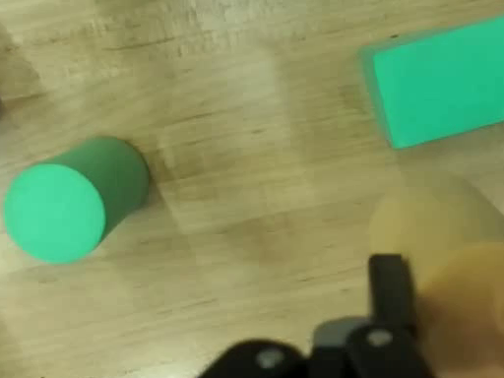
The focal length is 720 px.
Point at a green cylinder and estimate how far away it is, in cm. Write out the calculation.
Position in the image: (75, 193)
Edge pixels: (56, 157), (99, 242)
Size in the image = √((99 - 56)² + (242 - 157)²) = 95 px
Real size ≈ 3.5 cm
Distance = focal length · real size / size in the image = 720 · 3.5 / 95 = 26.5 cm
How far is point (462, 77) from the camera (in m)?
0.262
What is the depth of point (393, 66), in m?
0.260
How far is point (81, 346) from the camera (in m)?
0.362
